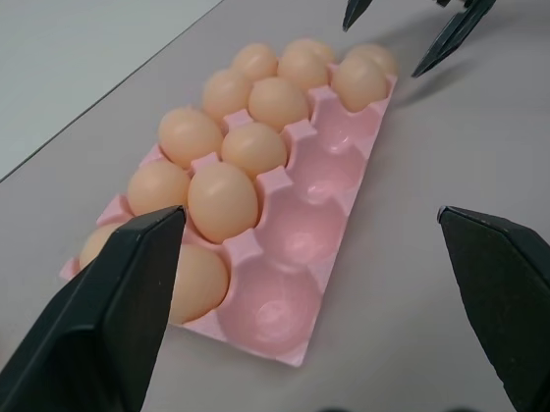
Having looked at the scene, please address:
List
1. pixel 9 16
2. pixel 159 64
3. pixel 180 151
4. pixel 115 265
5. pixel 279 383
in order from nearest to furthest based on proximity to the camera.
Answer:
pixel 115 265 < pixel 279 383 < pixel 180 151 < pixel 159 64 < pixel 9 16

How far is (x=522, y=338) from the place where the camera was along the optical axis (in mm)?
71

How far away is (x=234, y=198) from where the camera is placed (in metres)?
0.204

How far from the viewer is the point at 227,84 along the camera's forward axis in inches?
10.53

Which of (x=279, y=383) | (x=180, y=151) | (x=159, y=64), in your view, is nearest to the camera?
(x=279, y=383)

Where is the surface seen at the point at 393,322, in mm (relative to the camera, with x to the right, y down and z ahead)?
(60, 59, 196)

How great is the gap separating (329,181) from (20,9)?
505 mm

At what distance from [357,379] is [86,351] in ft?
0.492

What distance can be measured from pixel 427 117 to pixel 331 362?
199 millimetres

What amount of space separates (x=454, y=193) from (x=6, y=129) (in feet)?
1.184

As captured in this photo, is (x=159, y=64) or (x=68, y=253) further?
(x=159, y=64)

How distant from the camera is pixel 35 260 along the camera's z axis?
0.242 metres

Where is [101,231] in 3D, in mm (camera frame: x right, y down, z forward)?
(-89, 13, 199)

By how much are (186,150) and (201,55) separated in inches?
7.24

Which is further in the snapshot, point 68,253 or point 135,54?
point 135,54

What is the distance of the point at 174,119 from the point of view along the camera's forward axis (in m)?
0.243

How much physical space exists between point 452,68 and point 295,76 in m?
0.146

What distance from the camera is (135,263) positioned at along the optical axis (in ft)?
0.227

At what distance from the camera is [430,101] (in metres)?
0.303

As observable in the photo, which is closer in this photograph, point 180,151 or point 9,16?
point 180,151

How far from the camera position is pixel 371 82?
0.267 meters

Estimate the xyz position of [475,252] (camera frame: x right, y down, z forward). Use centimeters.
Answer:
(4.5, 1.1, 8.7)

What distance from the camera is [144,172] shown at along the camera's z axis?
218mm
